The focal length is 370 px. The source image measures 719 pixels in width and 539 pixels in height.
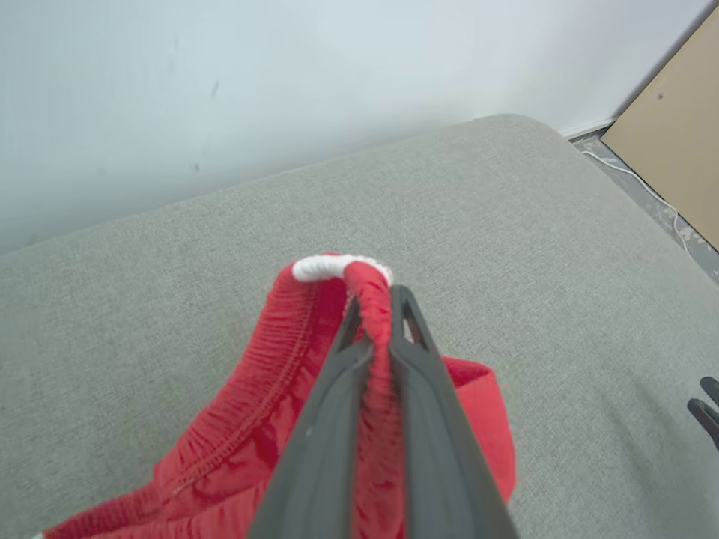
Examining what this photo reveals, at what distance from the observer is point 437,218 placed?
33.8cm

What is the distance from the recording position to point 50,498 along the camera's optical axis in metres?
0.173

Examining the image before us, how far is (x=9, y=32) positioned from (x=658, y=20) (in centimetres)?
115.9

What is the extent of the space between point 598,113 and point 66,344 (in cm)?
130.8

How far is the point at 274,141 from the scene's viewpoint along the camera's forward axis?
45.9cm

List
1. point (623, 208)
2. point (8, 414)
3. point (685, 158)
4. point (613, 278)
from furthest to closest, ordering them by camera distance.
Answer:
point (685, 158) > point (623, 208) > point (613, 278) > point (8, 414)

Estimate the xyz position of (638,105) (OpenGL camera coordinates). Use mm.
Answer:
(876, 515, -1071)

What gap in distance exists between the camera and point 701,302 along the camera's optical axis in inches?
15.37

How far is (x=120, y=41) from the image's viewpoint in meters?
0.285

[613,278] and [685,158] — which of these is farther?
[685,158]

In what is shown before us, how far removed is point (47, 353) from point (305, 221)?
186mm

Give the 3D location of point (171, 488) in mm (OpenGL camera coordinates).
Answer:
(-91, -106, -180)

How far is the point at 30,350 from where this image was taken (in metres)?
0.210

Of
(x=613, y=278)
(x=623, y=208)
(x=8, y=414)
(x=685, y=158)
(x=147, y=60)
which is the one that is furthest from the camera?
(x=685, y=158)

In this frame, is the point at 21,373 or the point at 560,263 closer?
the point at 21,373

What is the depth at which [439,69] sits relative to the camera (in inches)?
20.47

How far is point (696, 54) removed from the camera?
90.5 centimetres

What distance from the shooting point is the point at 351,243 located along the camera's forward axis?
0.299 m

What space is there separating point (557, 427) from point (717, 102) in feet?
3.992

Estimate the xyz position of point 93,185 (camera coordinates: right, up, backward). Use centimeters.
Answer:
(-26.6, 8.4, -36.7)

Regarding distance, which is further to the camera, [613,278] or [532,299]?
[613,278]

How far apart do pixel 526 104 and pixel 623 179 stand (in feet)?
1.989

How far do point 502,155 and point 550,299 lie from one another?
205 millimetres
